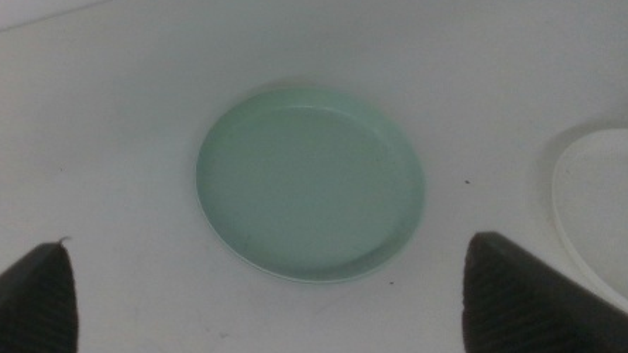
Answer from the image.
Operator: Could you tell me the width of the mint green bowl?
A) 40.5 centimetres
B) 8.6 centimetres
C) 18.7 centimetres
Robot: C
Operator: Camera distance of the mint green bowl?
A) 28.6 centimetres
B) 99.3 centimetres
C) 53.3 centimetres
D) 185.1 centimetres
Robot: C
